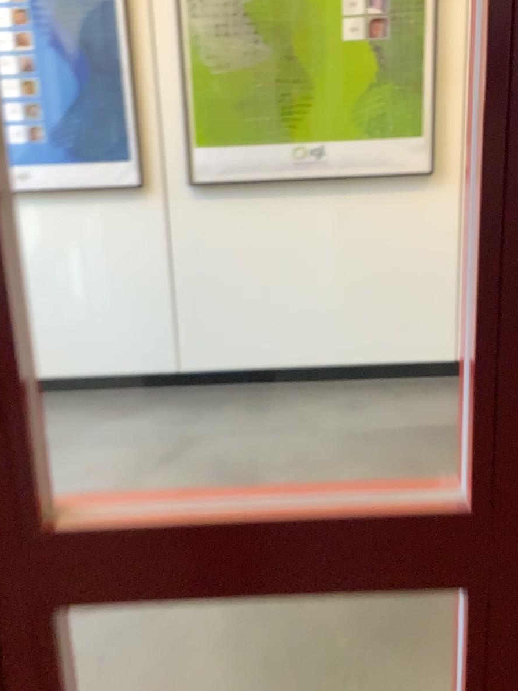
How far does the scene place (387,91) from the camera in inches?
130

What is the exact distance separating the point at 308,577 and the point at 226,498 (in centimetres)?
11

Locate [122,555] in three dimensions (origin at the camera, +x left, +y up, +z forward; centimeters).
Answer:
(13, -20, 90)

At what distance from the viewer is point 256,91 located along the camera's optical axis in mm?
3307

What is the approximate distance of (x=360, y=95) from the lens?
3.31 meters

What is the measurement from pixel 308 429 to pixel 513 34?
9.16 feet

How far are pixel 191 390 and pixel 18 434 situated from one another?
2.89m

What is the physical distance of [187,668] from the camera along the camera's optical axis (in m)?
2.30

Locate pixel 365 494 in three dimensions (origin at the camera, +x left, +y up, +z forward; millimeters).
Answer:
(-105, -146, 934)

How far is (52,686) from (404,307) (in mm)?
2868

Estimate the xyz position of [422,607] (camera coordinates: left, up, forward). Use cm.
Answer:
(-43, -69, 252)

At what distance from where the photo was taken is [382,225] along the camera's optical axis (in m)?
3.53

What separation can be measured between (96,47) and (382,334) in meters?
1.54

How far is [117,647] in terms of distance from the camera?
2390 millimetres

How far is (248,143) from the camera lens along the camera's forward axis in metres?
3.34

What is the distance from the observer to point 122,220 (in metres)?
3.52

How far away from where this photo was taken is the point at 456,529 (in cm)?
89

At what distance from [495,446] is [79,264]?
2.92 m
